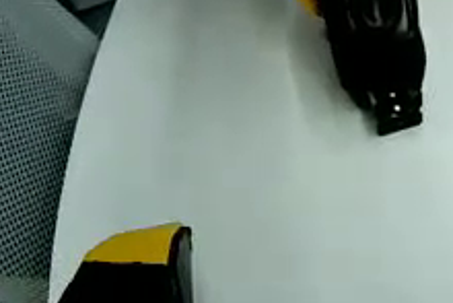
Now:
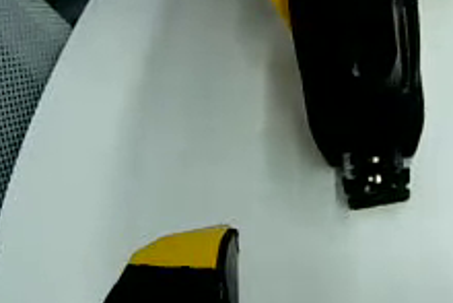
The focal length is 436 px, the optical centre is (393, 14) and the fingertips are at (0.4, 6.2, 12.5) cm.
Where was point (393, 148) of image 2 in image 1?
[405, 84]
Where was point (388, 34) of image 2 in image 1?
out of view
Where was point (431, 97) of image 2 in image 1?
[427, 51]
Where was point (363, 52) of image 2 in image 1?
[381, 5]
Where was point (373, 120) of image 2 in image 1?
[390, 61]
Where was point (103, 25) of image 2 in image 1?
[131, 30]
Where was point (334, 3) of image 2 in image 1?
out of view
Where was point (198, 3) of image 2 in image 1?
[212, 2]
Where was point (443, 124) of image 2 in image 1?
[440, 70]
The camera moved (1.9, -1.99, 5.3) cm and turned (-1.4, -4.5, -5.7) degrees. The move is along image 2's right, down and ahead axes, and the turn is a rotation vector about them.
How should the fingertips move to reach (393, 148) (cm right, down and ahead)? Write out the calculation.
In image 1: (405, 84)
Lens distortion: small
With the camera's turn undone = (405, 84) rotated by (1.4, 4.5, 5.7) degrees = (433, 76)
Disparity in y = 76 - 148 = -72 px
Pixels from centre = 76 - 14 = 62 px
Depth = (focal length * move down - pixels from centre * move ahead) / disparity = (436 * (-1.99) - 62 * 5.3) / (-72) = (-867.64 - 328.6) / (-72) = -1196.24 / (-72) = 16.6 cm
Right of the camera: about 0.0 cm
Down from the camera: about 5.3 cm
Offset = (right, down, depth) - fingertips = (0.0, 5.3, 16.6) - (0.4, 6.2, 12.5) = (-0.4, -0.9, 4.1) cm
Between the fingers? no
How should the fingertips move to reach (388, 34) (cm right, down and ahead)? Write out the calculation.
In image 1: out of view, so can't triangulate
Depth: about 15.5 cm
Right of the camera = (x - centre x) * depth / focal length = (388 - 393) * 15.5 / 436 = -0.2 cm
Down from the camera = (y - centre y) * depth / focal length = (34 - 14) * 15.5 / 436 = 0.7 cm
Offset = (right, down, depth) - fingertips = (-0.2, 0.7, 15.5) - (0.4, 6.2, 12.5) = (-0.6, -5.5, 3.0) cm
Between the fingers? no
